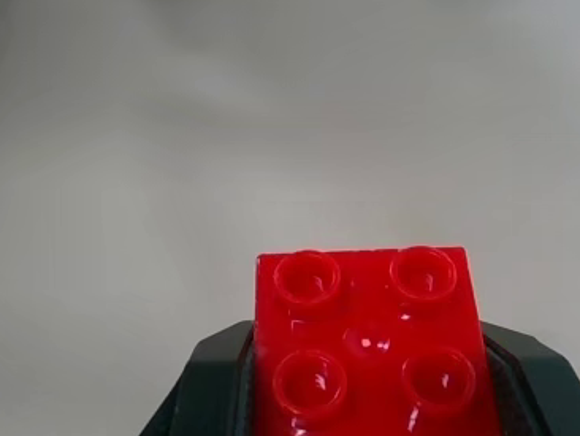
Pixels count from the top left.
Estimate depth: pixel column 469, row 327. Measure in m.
Roughly 0.081 m
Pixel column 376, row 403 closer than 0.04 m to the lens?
Nope
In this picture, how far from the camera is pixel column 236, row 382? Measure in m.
Roughly 0.072 m
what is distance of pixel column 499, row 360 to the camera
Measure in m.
Roughly 0.076 m
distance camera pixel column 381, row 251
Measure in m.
Roughly 0.087 m
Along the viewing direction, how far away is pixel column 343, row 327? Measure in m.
Roughly 0.081 m
